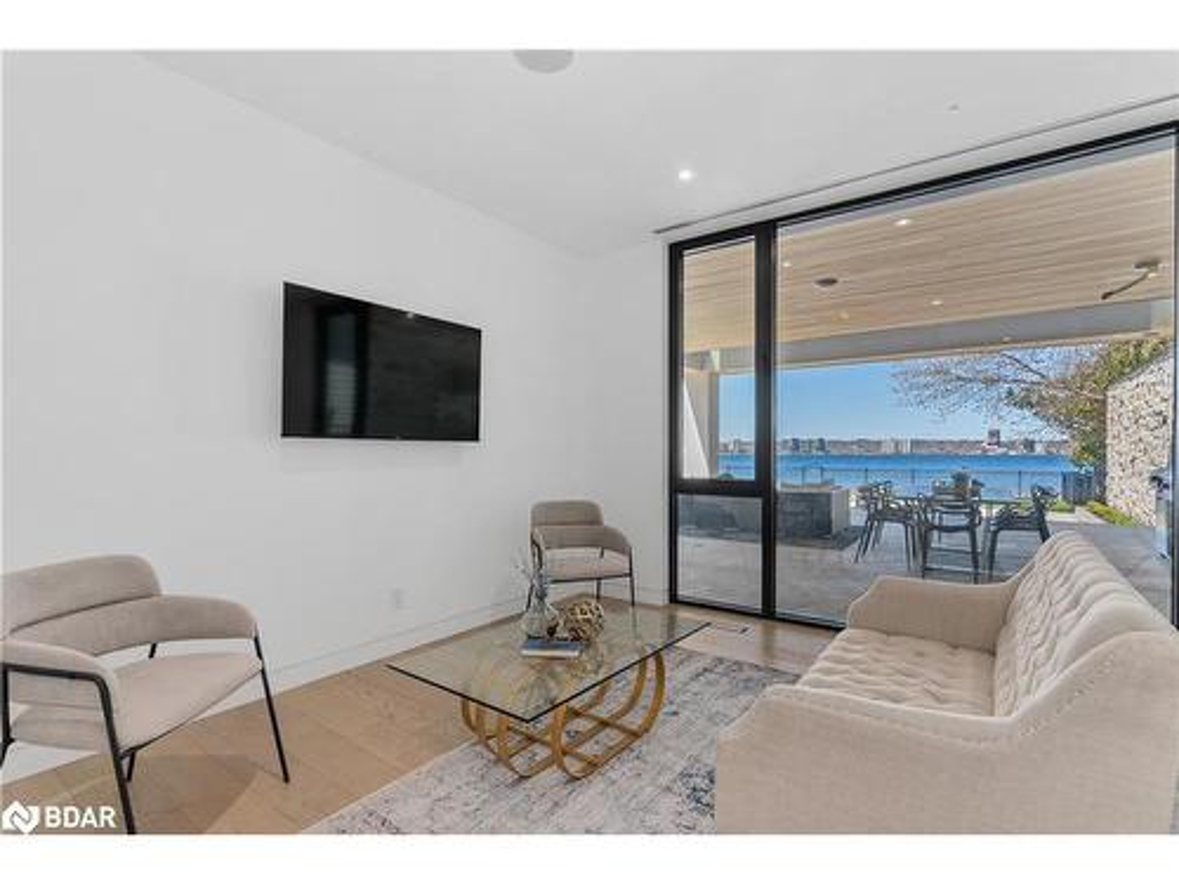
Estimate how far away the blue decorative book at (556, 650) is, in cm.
228.9
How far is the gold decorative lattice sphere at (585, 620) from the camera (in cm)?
238.4
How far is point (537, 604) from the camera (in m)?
2.41
